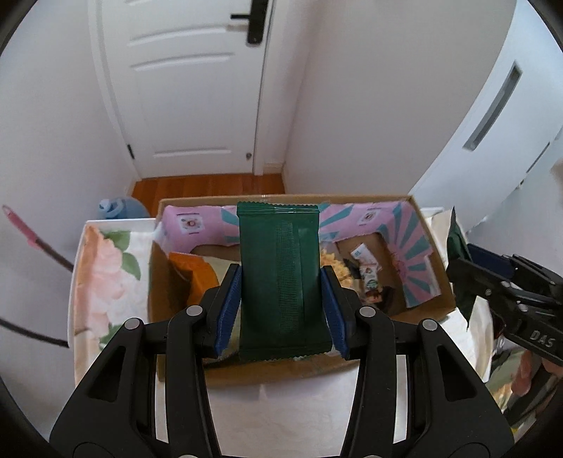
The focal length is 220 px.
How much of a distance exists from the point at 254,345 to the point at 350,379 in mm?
206

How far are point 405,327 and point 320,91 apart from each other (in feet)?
2.700

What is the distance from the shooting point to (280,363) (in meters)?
0.164

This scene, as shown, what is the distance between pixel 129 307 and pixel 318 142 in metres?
0.771

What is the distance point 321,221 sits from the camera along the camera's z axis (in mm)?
262

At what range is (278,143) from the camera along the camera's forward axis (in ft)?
3.943

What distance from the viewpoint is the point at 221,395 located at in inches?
4.85

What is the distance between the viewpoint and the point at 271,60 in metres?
0.762

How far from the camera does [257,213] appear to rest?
12.3cm

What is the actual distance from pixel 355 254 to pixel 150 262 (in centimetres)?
26.7

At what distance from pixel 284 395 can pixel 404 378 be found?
0.207m

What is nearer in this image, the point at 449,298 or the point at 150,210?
the point at 449,298

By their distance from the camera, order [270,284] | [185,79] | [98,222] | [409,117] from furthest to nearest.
[185,79] > [409,117] > [98,222] > [270,284]

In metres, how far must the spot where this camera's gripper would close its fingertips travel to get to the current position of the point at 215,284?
0.089

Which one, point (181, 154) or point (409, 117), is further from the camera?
point (181, 154)

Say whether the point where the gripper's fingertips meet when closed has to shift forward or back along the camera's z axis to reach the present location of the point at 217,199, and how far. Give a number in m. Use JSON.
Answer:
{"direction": "forward", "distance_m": 0.078}

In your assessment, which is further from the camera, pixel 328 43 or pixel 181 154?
pixel 181 154

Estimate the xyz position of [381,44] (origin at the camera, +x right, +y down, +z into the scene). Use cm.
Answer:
(22.3, -38.0, 33.4)

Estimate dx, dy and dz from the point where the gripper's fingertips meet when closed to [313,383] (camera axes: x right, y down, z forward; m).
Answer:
(0.028, 0.110, 0.013)

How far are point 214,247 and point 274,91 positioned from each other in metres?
0.892

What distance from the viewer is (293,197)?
0.734 ft

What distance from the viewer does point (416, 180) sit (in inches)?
12.84

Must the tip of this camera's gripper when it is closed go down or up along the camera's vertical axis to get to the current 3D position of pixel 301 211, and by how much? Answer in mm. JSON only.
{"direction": "up", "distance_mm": 37}

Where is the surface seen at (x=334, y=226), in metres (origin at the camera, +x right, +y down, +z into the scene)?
(0.067, 0.015, 0.274)

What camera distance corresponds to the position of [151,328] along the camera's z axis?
0.221 feet

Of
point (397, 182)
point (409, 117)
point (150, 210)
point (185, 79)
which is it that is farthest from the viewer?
point (150, 210)

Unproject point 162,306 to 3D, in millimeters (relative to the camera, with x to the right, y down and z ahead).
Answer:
(-105, 80, 158)
